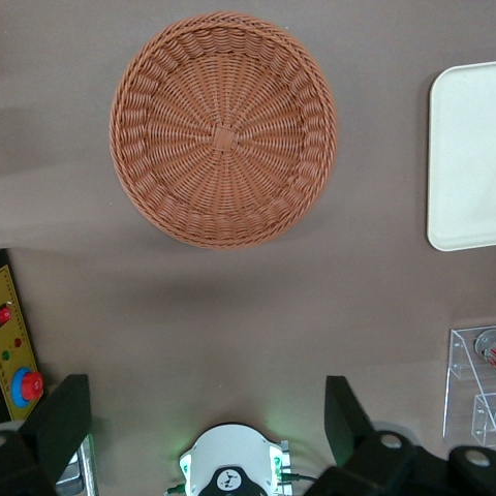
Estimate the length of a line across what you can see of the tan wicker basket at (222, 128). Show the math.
True size ≈ 28.7 cm
Opposite edges: (111, 130), (336, 130)
Size in the image = 336 − 111 = 225 px
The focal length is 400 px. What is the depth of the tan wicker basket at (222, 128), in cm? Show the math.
Distance from the camera = focal length × true size ÷ size in the image = 400 × 28.7 ÷ 225 = 51.0 cm
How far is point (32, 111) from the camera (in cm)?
54.8
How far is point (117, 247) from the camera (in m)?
0.61
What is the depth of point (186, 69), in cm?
52.6
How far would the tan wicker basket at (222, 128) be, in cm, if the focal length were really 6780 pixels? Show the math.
Distance from the camera = focal length × true size ÷ size in the image = 6780 × 28.7 ÷ 225 = 864.8 cm
